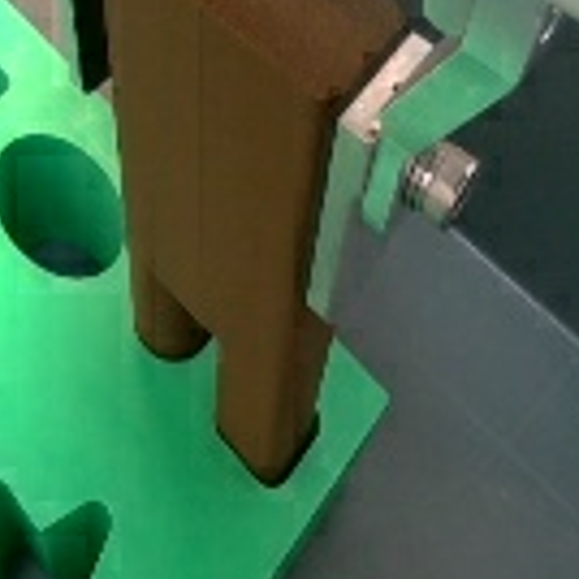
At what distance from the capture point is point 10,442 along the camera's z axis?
19.2 centimetres

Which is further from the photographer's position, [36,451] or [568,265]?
[568,265]

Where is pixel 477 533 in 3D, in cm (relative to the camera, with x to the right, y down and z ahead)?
(6.9, 6.9, 26.6)

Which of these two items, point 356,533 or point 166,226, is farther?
point 356,533

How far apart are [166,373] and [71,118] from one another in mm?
89

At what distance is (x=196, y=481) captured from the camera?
0.658ft

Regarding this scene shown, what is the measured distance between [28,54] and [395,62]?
0.628 ft

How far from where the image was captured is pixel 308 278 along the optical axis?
14.1 cm

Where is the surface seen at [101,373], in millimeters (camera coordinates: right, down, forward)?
(-60, 20, 208)

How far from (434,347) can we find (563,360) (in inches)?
2.20

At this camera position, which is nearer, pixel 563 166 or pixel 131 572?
pixel 131 572

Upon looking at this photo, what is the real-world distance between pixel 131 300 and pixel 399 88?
0.118 meters

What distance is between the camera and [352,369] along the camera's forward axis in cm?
22.6

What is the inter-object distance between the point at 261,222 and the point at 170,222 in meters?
0.033

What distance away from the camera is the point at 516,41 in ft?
0.309

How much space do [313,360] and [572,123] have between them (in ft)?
0.524

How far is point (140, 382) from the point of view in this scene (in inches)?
8.26

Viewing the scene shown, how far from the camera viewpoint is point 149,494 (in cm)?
19.5

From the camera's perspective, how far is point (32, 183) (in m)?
0.256

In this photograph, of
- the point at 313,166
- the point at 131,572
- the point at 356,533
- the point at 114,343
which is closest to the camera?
the point at 313,166

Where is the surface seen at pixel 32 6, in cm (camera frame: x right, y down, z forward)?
(-13.5, -11.2, 33.8)

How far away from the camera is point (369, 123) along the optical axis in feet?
0.368

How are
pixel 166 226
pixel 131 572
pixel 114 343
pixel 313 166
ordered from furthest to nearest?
pixel 114 343, pixel 131 572, pixel 166 226, pixel 313 166
